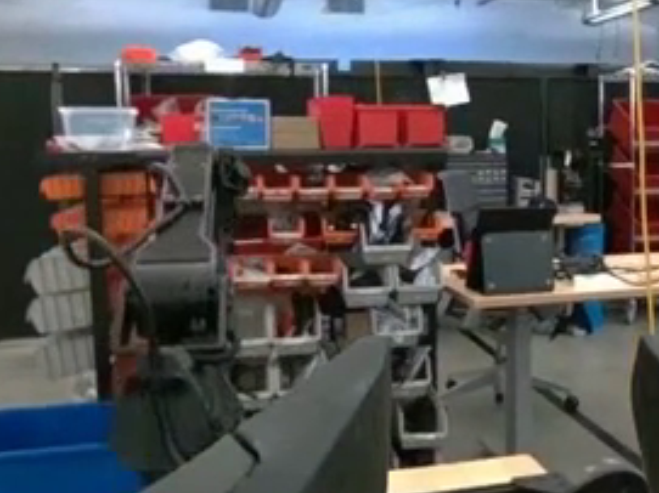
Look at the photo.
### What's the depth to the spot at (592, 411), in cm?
approximately 350.4 cm

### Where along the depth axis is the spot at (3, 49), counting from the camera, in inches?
approximately 216.5 in

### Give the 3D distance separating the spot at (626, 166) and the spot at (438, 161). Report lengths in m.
approximately 3.177 m

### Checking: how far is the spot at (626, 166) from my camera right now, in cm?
approximately 513.6 cm

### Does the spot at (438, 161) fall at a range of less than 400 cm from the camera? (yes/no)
yes

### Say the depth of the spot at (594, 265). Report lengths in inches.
approximately 108.4 in

